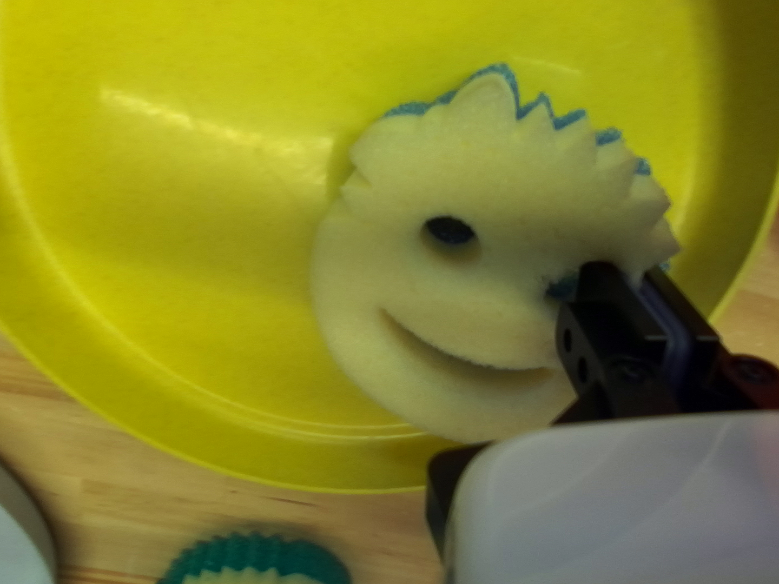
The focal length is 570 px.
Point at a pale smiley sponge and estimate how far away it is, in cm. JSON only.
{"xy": [483, 174], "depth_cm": 14.0}
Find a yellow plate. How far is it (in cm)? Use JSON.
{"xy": [137, 260], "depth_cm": 20.1}
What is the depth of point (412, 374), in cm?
17.6
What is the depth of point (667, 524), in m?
0.065
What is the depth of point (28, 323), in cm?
19.5
